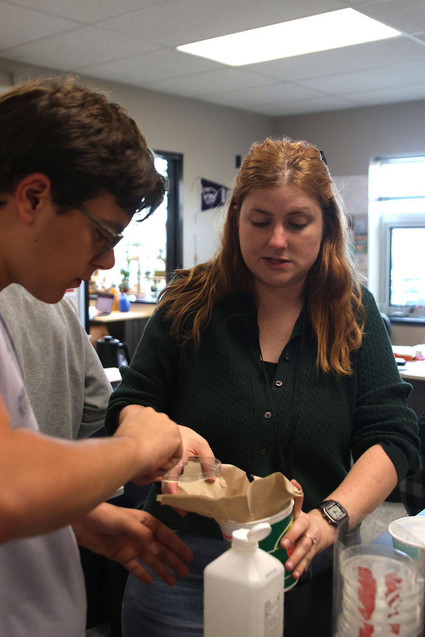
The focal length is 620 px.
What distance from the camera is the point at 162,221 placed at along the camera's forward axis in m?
6.00

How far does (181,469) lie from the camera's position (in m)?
1.01

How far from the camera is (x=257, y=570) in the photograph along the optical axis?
0.73 meters

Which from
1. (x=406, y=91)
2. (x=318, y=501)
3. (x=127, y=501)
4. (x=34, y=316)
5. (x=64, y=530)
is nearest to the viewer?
(x=64, y=530)

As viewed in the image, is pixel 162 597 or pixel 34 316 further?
pixel 34 316

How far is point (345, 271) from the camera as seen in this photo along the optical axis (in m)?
1.49

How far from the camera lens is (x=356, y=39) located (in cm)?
402

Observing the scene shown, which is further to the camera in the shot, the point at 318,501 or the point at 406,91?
the point at 406,91

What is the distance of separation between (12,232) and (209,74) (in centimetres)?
443

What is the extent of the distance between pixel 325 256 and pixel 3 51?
144 inches

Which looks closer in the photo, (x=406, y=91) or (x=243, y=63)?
(x=243, y=63)

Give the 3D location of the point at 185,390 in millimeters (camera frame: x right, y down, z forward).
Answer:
(-61, 164, 1406)

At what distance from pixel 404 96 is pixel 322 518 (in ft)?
17.6

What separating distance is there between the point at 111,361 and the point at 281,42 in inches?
93.3

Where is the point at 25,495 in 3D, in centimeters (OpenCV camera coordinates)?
(-18, 17, 59)

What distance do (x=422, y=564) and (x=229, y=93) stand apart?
5250 mm

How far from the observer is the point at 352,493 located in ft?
4.07

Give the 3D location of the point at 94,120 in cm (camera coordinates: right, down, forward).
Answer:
(-16, -26, 81)

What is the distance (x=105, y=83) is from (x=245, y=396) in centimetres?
432

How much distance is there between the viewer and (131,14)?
344 centimetres

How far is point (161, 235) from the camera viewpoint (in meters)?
6.07

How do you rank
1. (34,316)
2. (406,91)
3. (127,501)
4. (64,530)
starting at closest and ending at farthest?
1. (64,530)
2. (34,316)
3. (127,501)
4. (406,91)

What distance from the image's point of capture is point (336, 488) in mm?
1306
